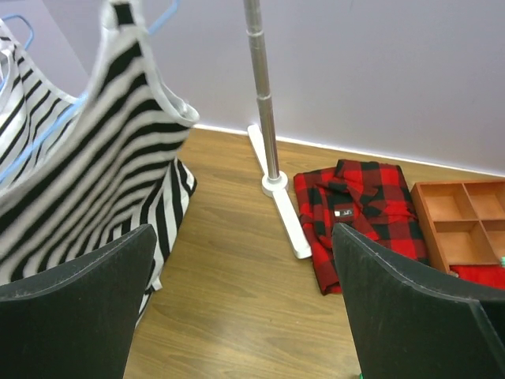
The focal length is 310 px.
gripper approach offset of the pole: 331 millimeters
